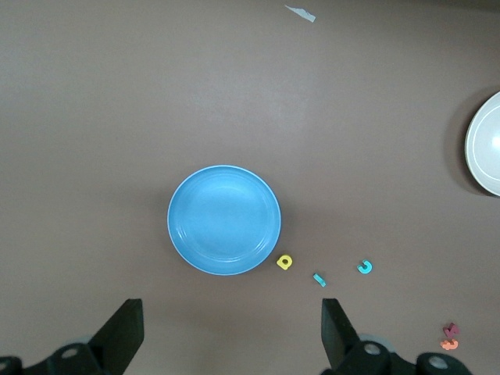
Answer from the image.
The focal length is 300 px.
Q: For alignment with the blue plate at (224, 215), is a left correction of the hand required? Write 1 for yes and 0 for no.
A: 1
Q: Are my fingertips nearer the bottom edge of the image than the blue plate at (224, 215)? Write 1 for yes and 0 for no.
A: 1.
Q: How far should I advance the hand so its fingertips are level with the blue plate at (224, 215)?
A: 0.383 meters more.
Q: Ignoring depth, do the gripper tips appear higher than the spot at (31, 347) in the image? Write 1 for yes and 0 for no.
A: 1.
